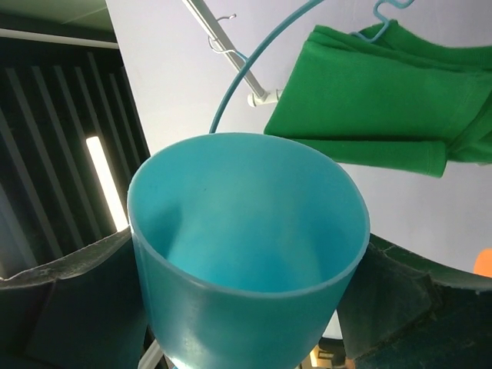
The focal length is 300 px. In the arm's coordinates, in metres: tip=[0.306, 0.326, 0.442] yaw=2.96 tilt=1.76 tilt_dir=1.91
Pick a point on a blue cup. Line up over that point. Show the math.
Blue cup: pixel (250, 223)
Where the gripper would land: (258, 219)
Gap right in the picture ≈ -0.001 m
Gap up in the picture ≈ 0.002 m
Picture right, in the arm's axes = (cos(yaw), sin(yaw)) = (cos(2.96), sin(2.96)) = (-0.984, 0.181)
Picture up, in the arm's axes = (-sin(yaw), cos(yaw)) = (-0.181, -0.984)
Move = gap right * picture right + gap up * picture up = -0.001 * (-0.984, 0.181) + 0.002 * (-0.181, -0.984) = (0.001, -0.002) m
Goal = tip + move = (0.306, 0.326) + (0.001, -0.002) = (0.307, 0.324) m
Length of the move = sqrt(0.001^2 + (-0.002)^2) = 0.002 m
Lined up before moving (within 0.02 m)? 0.002 < 0.02, so yes
